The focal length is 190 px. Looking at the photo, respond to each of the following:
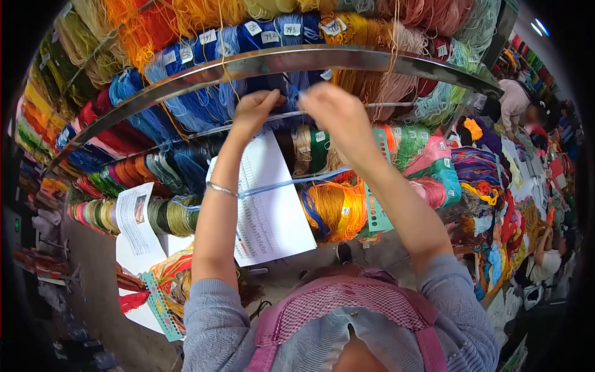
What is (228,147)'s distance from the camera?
12.37 inches

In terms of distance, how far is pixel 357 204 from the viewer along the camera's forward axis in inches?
16.78

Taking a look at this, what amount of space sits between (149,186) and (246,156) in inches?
16.40

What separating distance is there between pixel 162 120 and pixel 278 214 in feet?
1.148

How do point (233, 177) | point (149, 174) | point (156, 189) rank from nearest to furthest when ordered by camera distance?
point (233, 177), point (149, 174), point (156, 189)

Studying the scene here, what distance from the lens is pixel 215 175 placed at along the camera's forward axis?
1.040 ft

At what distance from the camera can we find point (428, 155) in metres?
0.445

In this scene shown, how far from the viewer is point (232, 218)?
343mm

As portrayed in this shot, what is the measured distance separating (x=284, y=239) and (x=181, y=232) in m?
0.315

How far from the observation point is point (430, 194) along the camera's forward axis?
0.397 meters

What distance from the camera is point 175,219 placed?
469mm

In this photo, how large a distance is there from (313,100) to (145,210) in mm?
620

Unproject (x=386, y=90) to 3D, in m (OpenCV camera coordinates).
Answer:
(0.178, -0.189, 0.309)

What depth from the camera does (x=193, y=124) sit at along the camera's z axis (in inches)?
14.74

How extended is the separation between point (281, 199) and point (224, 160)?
0.178m

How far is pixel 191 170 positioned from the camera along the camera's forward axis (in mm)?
540

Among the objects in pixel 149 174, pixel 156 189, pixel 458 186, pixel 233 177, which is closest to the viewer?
pixel 233 177

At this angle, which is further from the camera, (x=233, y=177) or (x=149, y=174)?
(x=149, y=174)

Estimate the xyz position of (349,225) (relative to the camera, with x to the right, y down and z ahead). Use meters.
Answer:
(0.138, 0.095, 0.459)

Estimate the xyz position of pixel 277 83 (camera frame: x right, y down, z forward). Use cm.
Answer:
(-3.2, -19.9, 32.7)

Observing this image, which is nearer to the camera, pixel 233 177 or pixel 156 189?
pixel 233 177

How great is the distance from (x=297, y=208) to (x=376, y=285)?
24.6 centimetres
